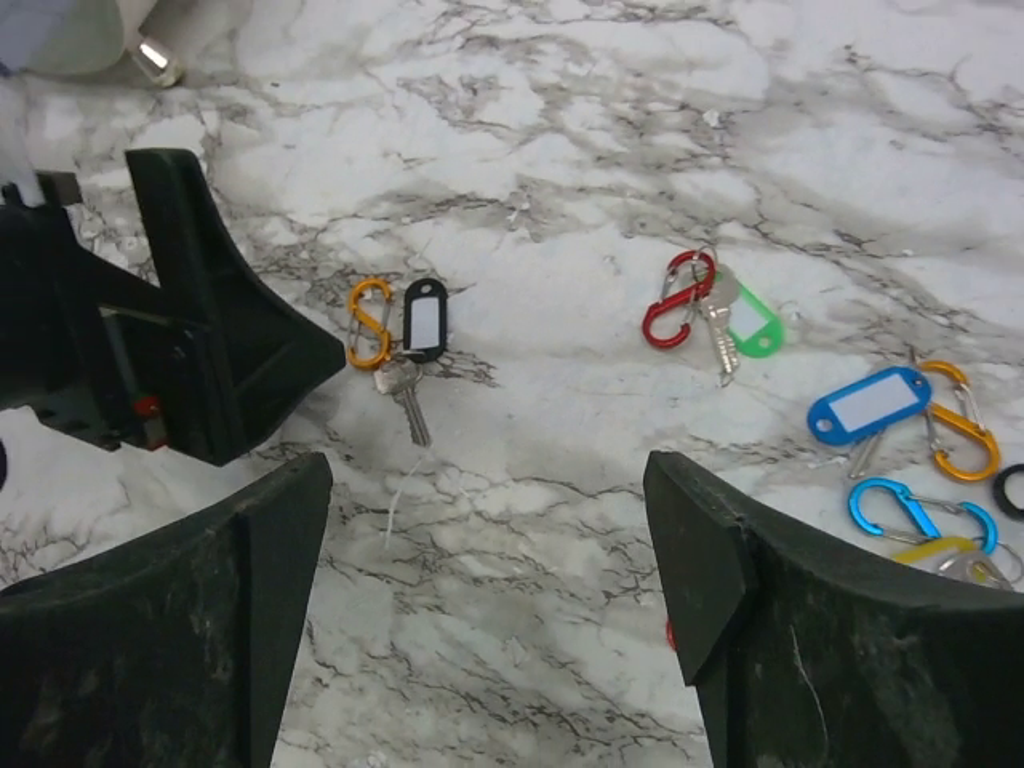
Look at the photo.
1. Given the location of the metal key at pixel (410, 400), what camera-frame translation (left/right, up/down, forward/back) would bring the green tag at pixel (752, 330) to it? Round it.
left 16cm, down 3cm, forward 2cm
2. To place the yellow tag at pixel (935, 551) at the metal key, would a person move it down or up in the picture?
up
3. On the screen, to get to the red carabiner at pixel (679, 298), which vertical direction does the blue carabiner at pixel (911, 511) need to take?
up
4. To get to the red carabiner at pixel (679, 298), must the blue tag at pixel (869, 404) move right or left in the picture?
left
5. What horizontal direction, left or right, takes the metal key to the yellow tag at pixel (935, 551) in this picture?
right
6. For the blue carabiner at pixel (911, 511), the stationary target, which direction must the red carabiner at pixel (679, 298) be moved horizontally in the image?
right
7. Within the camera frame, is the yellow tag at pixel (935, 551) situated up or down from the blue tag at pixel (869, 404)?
down
